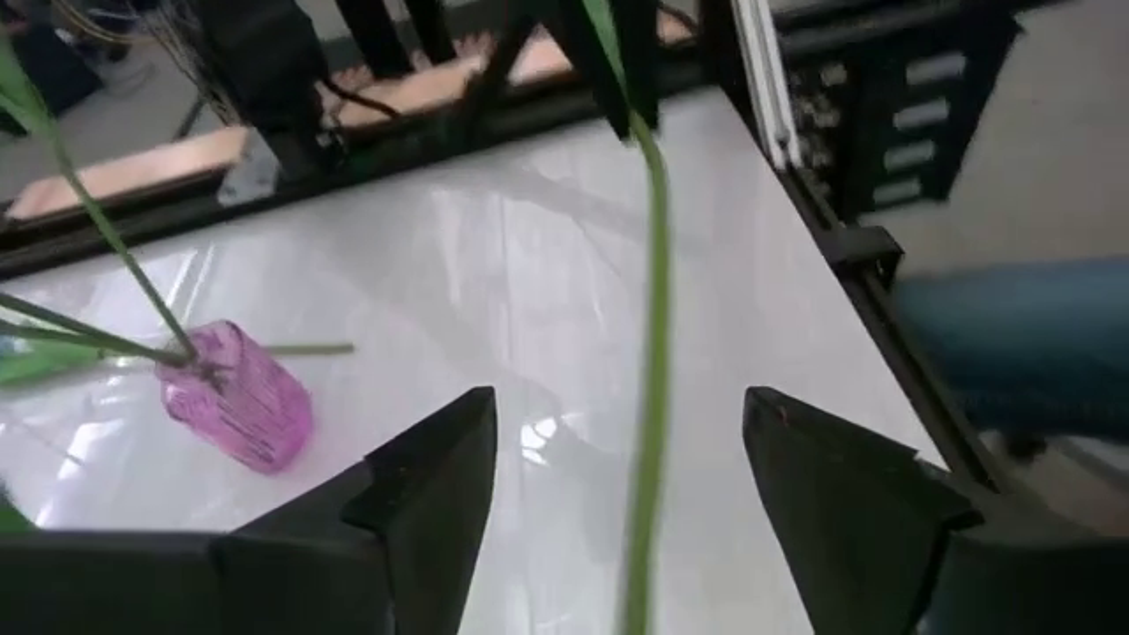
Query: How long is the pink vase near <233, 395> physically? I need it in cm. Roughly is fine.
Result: Approximately 8 centimeters.
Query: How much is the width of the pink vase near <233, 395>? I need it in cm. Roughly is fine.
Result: I'd estimate 5 centimeters.
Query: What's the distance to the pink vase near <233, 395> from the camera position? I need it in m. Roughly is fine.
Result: Somewhere near 0.30 meters.
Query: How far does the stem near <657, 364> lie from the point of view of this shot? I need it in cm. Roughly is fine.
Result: I'd say 32 centimeters.
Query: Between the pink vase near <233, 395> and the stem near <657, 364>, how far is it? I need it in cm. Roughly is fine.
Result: I'd say 23 centimeters.
